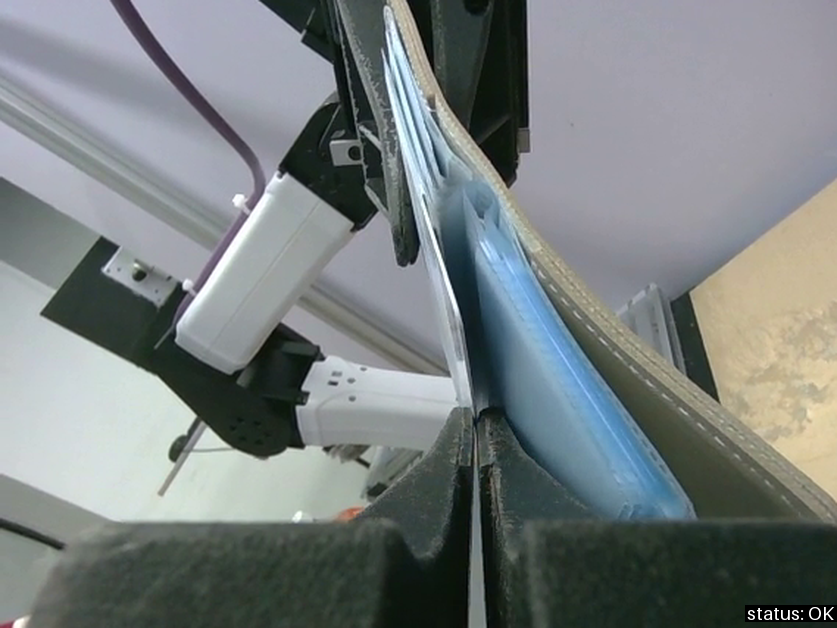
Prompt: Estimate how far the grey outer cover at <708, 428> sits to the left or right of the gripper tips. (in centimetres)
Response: right by 4.2 cm

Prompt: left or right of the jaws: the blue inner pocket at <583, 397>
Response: right

